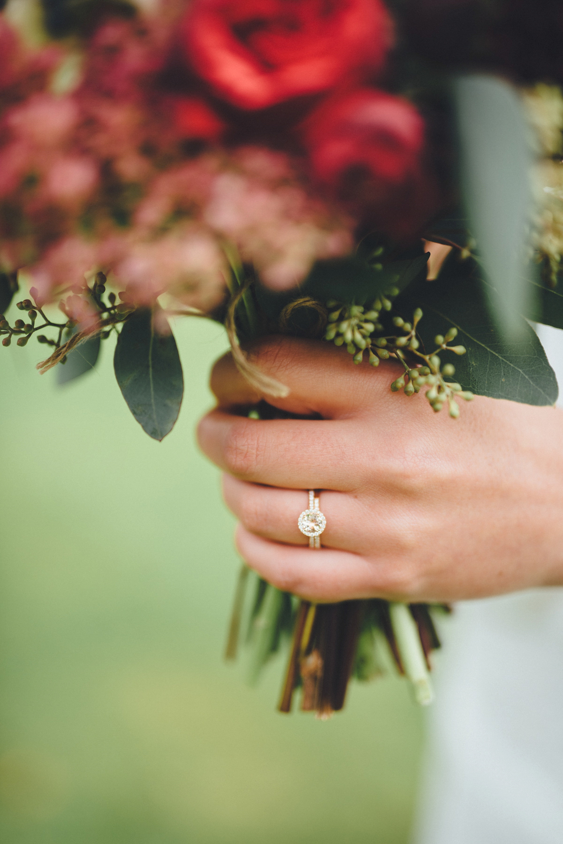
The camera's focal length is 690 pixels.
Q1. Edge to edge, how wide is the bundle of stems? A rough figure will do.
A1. about 69mm

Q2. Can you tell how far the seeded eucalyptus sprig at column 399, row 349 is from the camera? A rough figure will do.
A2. about 177mm

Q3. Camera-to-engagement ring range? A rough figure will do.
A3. about 204mm

